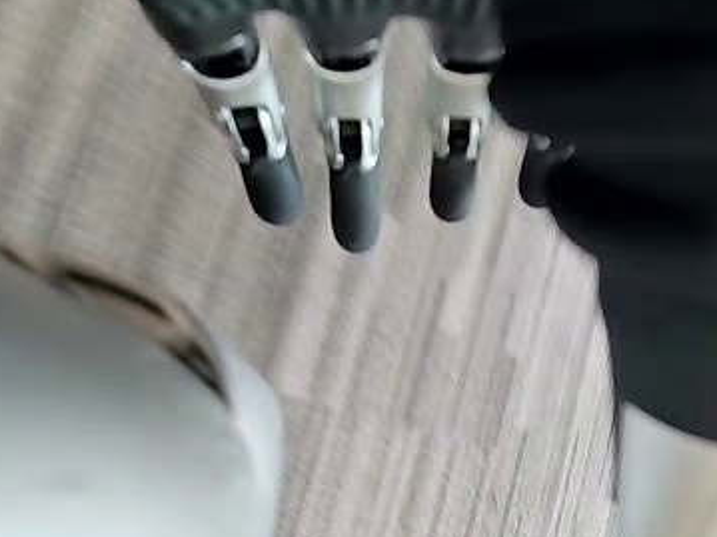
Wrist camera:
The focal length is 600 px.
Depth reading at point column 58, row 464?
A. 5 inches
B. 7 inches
A. 5 inches
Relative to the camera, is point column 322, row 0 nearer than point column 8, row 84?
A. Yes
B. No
A. Yes
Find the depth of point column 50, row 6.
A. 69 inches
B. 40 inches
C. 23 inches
C. 23 inches
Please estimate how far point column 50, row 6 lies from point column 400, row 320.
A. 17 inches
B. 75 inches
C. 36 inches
A. 17 inches
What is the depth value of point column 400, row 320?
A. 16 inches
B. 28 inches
B. 28 inches
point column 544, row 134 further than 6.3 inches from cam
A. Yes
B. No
B. No
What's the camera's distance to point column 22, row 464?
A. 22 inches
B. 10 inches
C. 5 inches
C. 5 inches
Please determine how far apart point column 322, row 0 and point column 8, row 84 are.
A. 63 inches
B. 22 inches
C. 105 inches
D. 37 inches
B. 22 inches
